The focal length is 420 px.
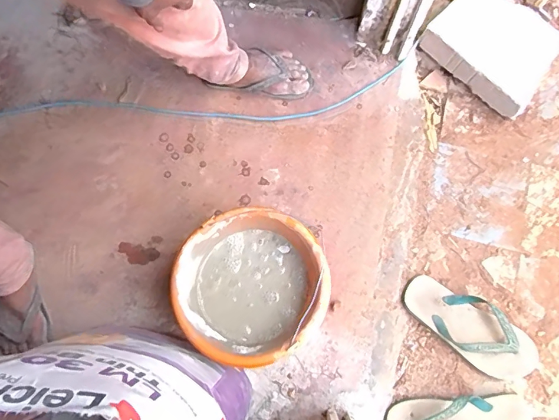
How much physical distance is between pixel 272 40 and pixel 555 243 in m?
0.791

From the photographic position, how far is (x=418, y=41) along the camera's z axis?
98.9 centimetres

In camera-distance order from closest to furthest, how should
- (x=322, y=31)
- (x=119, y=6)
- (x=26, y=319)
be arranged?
(x=119, y=6) → (x=26, y=319) → (x=322, y=31)

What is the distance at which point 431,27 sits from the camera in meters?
0.925

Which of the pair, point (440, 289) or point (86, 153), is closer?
point (440, 289)

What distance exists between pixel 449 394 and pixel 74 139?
97.8cm

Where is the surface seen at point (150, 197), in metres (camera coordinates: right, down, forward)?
(-0.285, -0.027, 0.926)

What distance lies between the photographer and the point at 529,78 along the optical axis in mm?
925

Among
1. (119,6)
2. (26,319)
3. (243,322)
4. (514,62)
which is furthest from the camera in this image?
(514,62)

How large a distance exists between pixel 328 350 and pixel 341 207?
292 millimetres

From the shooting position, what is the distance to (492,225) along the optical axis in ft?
3.015

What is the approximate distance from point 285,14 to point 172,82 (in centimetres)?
32.0

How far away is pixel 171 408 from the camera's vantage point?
1.469ft

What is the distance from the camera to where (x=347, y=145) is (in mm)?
935

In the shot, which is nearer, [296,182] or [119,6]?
[119,6]

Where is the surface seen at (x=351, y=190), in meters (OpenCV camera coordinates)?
(0.156, -0.043, 0.910)

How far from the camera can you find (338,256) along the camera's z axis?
34.63 inches

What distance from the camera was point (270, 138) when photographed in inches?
37.13

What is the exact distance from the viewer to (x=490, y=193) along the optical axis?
36.70 inches

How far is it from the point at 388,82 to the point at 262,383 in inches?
28.01

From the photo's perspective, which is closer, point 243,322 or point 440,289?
point 243,322

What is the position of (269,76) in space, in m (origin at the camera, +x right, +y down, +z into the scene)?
(-0.021, -0.292, 0.924)

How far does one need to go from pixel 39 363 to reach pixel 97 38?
861 millimetres
